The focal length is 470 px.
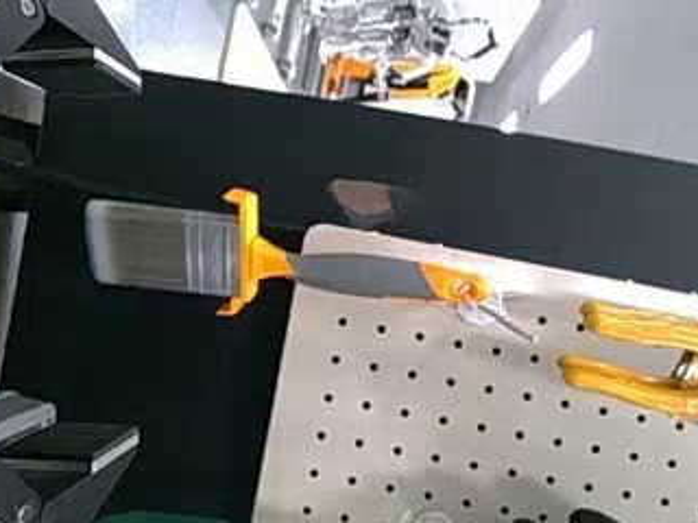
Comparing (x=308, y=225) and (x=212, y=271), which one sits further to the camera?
(x=308, y=225)

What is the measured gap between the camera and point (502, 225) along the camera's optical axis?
0.382 meters

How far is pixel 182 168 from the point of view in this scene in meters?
0.404

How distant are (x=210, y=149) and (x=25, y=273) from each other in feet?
0.625

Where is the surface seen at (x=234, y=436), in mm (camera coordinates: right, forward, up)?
(-94, 390, -144)

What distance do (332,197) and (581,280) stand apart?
0.204 m

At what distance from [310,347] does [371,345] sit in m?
0.046

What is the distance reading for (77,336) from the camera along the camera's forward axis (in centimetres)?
40.2

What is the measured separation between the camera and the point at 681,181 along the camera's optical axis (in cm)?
37.0

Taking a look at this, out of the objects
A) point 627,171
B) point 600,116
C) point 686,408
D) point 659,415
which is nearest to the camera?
point 686,408

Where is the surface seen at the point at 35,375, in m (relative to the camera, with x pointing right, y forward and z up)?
(-0.264, 0.405, -0.097)

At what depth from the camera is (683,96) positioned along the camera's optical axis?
1.640 m

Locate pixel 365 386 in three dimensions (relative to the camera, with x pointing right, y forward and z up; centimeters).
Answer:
(1.2, 35.2, -9.4)

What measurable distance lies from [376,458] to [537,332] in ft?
0.500

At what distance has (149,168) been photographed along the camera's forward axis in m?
0.405

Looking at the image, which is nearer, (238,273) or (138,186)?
(238,273)

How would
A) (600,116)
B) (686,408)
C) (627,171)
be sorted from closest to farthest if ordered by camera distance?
(686,408) → (627,171) → (600,116)

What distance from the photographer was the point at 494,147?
38.2cm

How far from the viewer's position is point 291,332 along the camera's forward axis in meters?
0.355

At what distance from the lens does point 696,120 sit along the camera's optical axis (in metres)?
1.637

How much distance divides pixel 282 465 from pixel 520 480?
178 millimetres

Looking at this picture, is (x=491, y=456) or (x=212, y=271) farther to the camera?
(x=491, y=456)

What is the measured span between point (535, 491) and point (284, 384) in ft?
0.666
